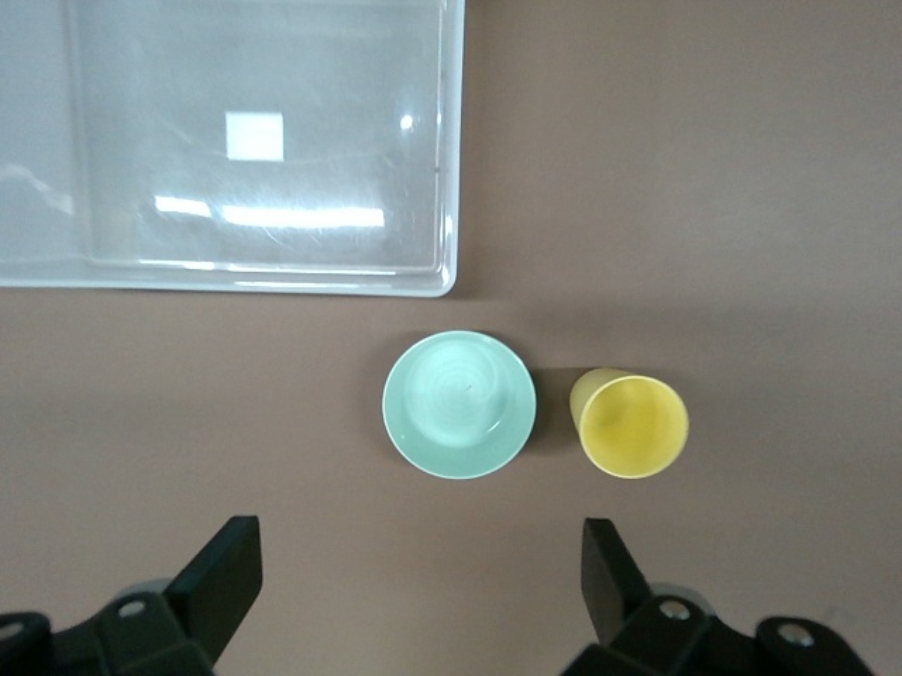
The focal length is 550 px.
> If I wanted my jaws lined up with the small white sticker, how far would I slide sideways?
Left: 149 mm.
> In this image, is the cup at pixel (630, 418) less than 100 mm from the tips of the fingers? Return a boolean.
False
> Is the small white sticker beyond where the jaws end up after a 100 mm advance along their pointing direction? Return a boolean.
True
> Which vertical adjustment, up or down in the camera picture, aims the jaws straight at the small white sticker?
Up.
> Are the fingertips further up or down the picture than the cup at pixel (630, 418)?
Down.
